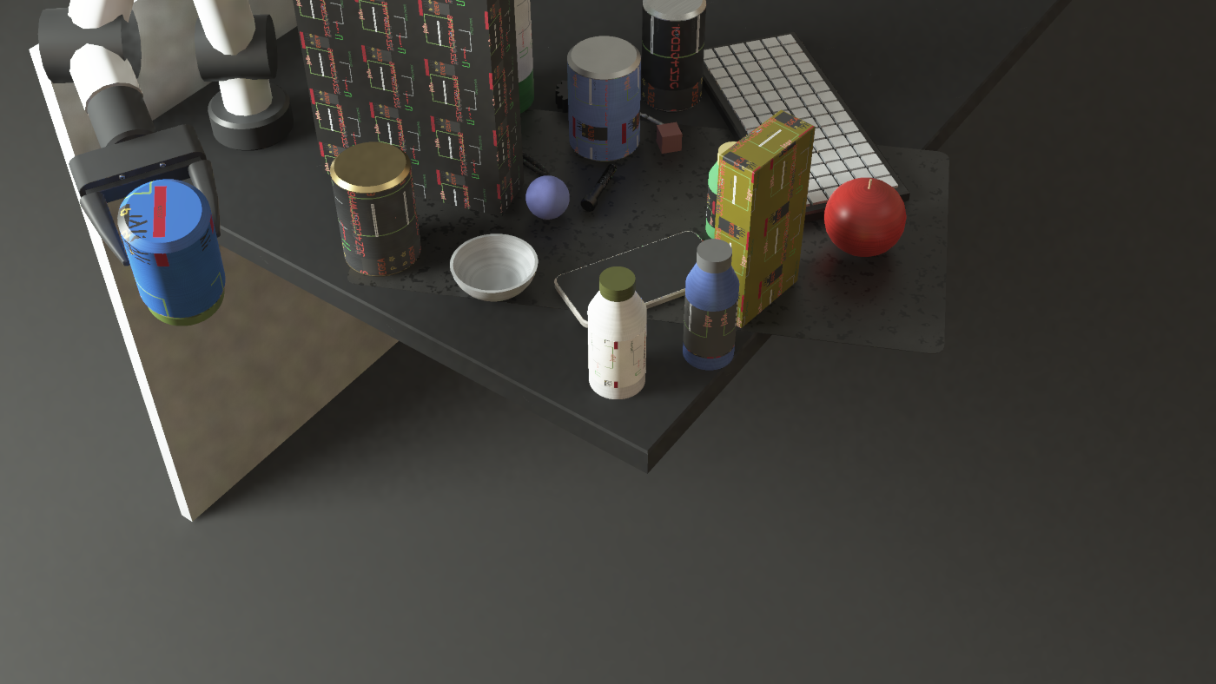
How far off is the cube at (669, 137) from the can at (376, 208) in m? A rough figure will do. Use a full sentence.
Measured point to point, the can at (376, 208) and the cube at (669, 137) are 0.3 m apart.
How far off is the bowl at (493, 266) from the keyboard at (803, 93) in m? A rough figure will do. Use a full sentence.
Measured point to point, the keyboard at (803, 93) and the bowl at (493, 266) are 0.4 m apart.
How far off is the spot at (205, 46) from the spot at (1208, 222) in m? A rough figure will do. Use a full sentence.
Measured point to point, the spot at (1208, 222) and the spot at (205, 46) are 1.7 m apart.
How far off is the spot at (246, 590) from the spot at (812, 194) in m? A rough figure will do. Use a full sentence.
Measured point to point, the spot at (812, 194) and the spot at (246, 590) are 0.9 m apart.
